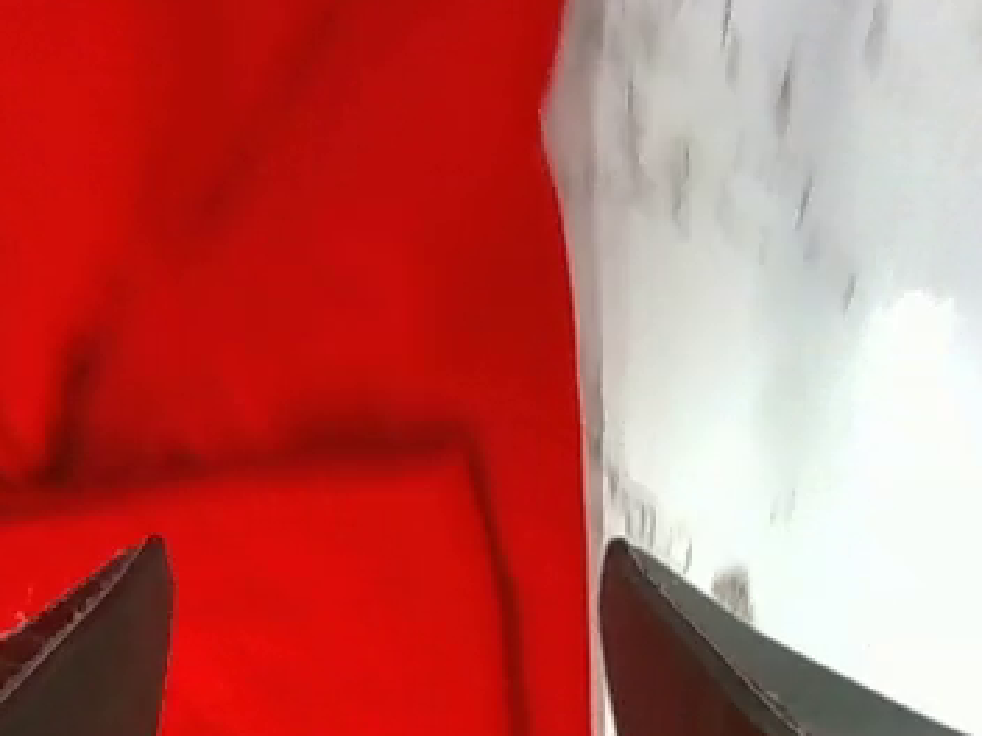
Relative to the end effector, the red cloth located at (65, 174) falls on the left.
The gripper's remaining advance to be level with the red cloth located at (65, 174) is 10 cm.
